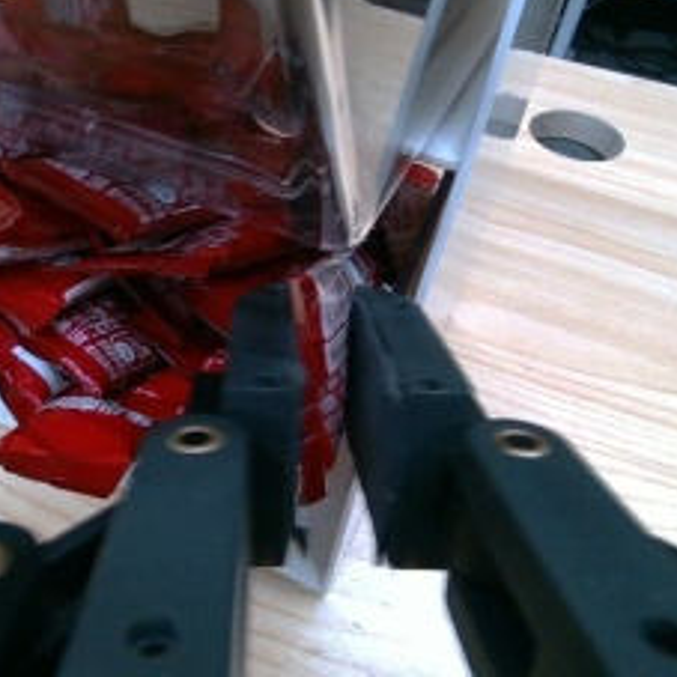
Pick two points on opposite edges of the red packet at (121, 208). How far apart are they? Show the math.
True size ~ 2.8 cm
Edge pixels: (12, 181), (192, 226)
Size in pixels = sqrt((192 - 12)**2 + (226 - 181)**2) = 186 px
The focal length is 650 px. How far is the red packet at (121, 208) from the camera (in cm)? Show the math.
Depth = focal length * true size / size in pixels = 650 * 2.8 / 186 = 9.8 cm
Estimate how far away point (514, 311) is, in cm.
26.3
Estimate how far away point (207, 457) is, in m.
0.068
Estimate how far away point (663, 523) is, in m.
0.203
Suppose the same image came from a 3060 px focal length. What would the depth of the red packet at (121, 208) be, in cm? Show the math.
Depth = focal length * true size / size in pixels = 3060 * 2.8 / 186 = 46.1 cm
